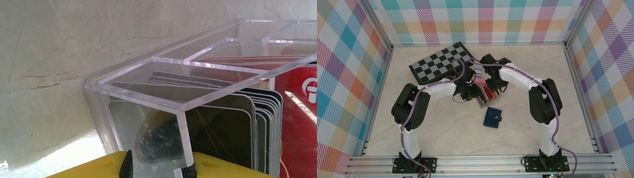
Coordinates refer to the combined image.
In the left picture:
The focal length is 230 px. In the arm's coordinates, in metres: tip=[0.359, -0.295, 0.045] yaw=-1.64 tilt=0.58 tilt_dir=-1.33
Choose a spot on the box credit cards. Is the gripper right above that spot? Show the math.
Box credit cards: pixel (252, 129)
Going straight down, the gripper lands at: (157, 163)
Gap right in the image ~ 0.025 m
Gap up in the image ~ 0.020 m
Image right, in the arm's axes = (cos(yaw), sin(yaw)) = (cos(-1.64), sin(-1.64)) = (-0.069, -0.998)
Image up, in the arm's axes = (-sin(yaw), cos(yaw)) = (0.998, -0.069)
Move = gap right * image right + gap up * image up = 0.025 * (-0.069, -0.998) + 0.020 * (0.998, -0.069) = (0.018, -0.026) m
Goal = tip + move = (0.359, -0.295) + (0.018, -0.026) = (0.377, -0.321) m
Distance to move = sqrt(0.018**2 + (-0.026)**2) = 0.032 m
Lined up (within 0.02 m)? 0.032 >= 0.02, so no
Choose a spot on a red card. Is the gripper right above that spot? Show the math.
Red card: pixel (313, 129)
Going straight down, the gripper lands at: (157, 163)
Gap right in the image ~ 0.051 m
Gap up in the image ~ 0.015 m
Image right, in the arm's axes = (cos(yaw), sin(yaw)) = (cos(-1.64), sin(-1.64)) = (-0.069, -0.998)
Image up, in the arm's axes = (-sin(yaw), cos(yaw)) = (0.998, -0.069)
Move = gap right * image right + gap up * image up = 0.051 * (-0.069, -0.998) + 0.015 * (0.998, -0.069) = (0.011, -0.052) m
Goal = tip + move = (0.359, -0.295) + (0.011, -0.052) = (0.370, -0.347) m
Distance to move = sqrt(0.011**2 + (-0.052)**2) = 0.053 m
Lined up (within 0.02 m)? 0.053 >= 0.02, so no
